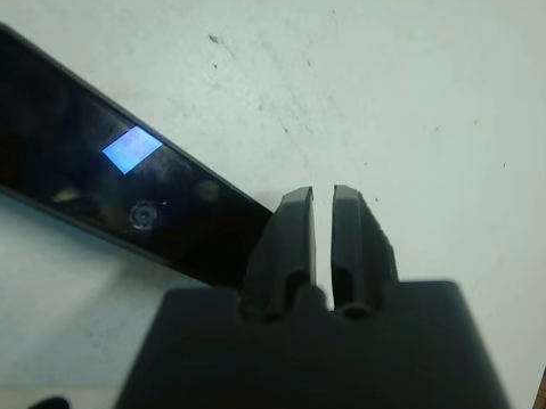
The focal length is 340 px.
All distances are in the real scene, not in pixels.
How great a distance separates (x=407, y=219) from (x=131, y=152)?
0.490ft

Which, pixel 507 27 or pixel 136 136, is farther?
pixel 507 27

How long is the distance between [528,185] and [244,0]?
33.1 centimetres

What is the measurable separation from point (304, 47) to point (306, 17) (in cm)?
1.2

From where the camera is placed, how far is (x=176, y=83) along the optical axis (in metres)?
0.11

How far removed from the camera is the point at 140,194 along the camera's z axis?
93 millimetres

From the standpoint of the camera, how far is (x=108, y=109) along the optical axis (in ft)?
0.28

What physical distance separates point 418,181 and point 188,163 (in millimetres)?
143

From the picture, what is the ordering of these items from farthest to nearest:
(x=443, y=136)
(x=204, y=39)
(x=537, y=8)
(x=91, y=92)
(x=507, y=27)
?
(x=537, y=8), (x=507, y=27), (x=443, y=136), (x=204, y=39), (x=91, y=92)

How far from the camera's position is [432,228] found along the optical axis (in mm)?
204

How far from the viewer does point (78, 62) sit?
94 millimetres

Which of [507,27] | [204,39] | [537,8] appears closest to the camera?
[204,39]

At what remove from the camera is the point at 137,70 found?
10.2 cm

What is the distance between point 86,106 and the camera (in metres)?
0.08

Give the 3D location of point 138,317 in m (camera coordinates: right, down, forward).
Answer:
(-0.039, 0.034, 0.107)

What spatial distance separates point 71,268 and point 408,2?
19.3 centimetres

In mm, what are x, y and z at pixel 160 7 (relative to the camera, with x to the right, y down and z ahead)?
(-32, -57, 104)

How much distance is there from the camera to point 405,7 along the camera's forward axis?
172mm

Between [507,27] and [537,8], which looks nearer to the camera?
[507,27]

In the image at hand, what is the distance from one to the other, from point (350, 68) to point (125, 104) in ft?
0.32

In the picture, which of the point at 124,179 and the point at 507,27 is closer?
the point at 124,179

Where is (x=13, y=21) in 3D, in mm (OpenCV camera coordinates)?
(-60, -43, 86)

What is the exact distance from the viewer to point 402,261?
0.19 m
